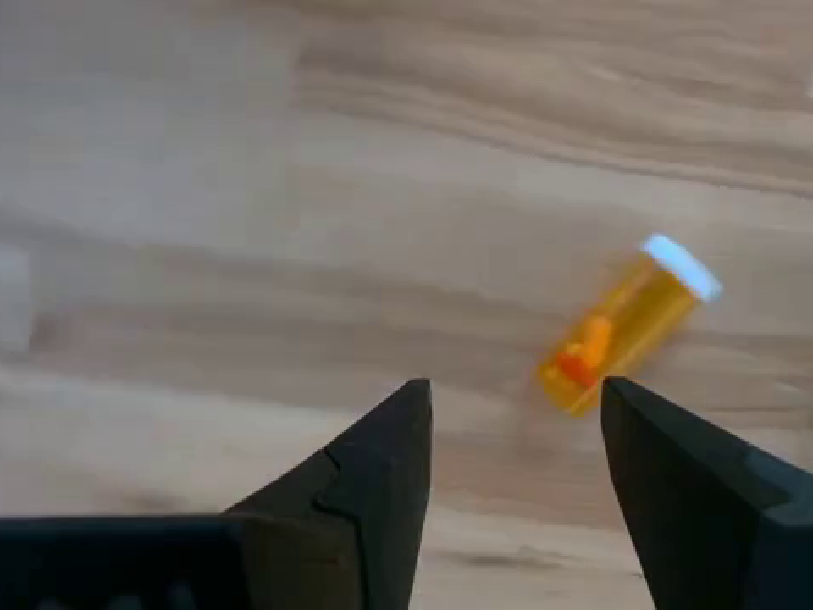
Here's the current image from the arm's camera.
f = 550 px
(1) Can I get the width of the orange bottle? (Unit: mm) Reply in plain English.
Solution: I'd put it at 26 mm.
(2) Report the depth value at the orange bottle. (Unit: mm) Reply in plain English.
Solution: About 194 mm from the camera.
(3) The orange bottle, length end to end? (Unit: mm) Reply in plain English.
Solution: Probably 71 mm.
